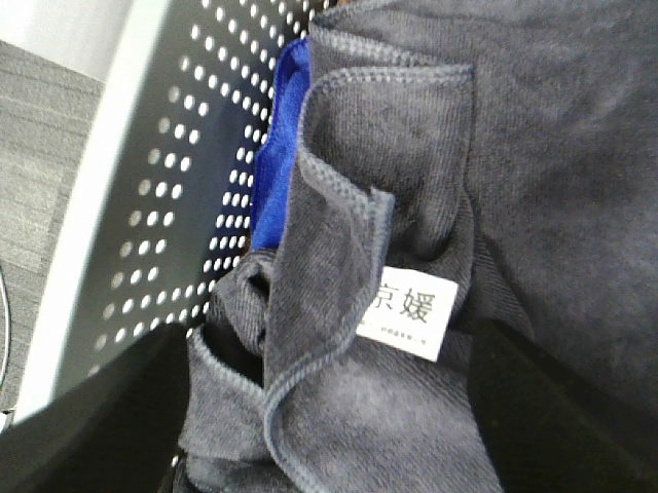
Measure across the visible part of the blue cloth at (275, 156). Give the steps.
Actual size ≈ 9.2 cm
Endpoints: (259, 249), (297, 38)
Apparent size = √((297 - 259)² + (249 - 38)²) = 214 px
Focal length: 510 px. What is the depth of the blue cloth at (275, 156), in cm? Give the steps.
Depth = focal length · actual size / apparent size = 510 · 9.2 / 214 = 21.9 cm
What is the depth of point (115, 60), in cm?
14.2
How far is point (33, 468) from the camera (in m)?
0.06
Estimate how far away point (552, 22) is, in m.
0.18
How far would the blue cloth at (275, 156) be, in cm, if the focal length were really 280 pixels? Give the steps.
Depth = focal length · actual size / apparent size = 280 · 9.2 / 214 = 12.0 cm
